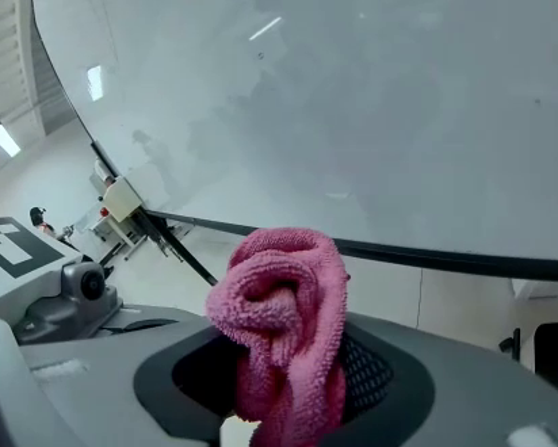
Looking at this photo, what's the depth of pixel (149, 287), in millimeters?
From where the picture was taken, pixel (149, 287) is about 1953 millimeters away.
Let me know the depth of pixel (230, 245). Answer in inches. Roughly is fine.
Along the camera's viewing axis, pixel (230, 245) is 71 inches out.
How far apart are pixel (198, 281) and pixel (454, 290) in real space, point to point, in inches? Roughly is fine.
The distance from pixel (198, 281) to pixel (454, 290) is 68 inches.
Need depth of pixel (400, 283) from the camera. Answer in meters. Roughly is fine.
Looking through the camera, pixel (400, 283) is about 0.87 meters away.
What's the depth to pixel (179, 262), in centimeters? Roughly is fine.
Looking through the camera, pixel (179, 262) is about 204 centimeters away.
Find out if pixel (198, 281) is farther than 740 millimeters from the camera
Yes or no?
yes
